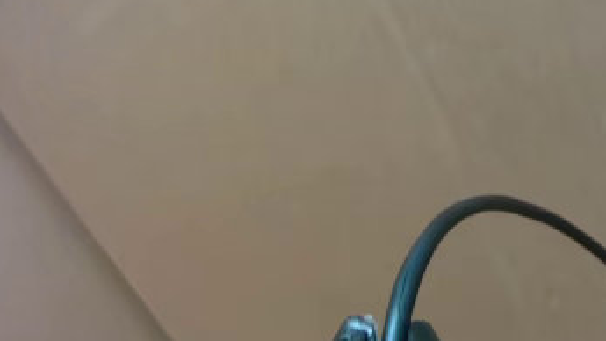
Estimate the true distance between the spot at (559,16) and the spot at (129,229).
They're about 70.9cm apart.

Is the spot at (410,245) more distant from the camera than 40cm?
Yes

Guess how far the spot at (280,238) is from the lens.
The depth is 72.3cm.

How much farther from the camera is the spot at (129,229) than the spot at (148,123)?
By about 17.9cm.

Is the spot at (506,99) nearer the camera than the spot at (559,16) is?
No

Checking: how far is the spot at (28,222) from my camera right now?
Roughly 100.6cm from the viewpoint.

